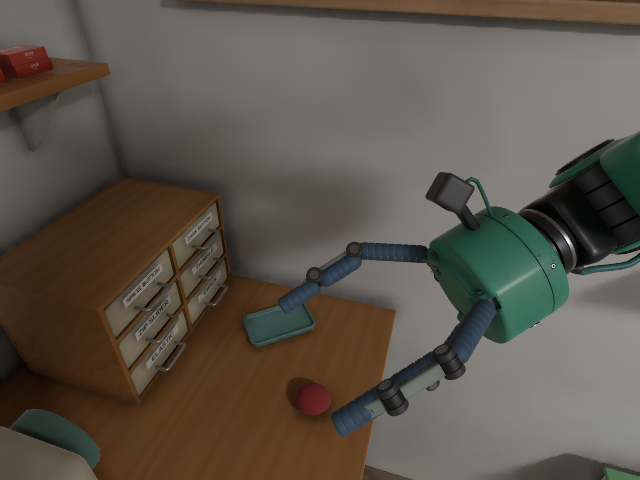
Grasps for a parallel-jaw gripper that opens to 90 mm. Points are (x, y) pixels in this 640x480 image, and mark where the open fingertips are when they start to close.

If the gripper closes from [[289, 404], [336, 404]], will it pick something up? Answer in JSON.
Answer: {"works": true}

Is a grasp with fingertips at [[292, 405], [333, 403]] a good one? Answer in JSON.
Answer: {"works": true}

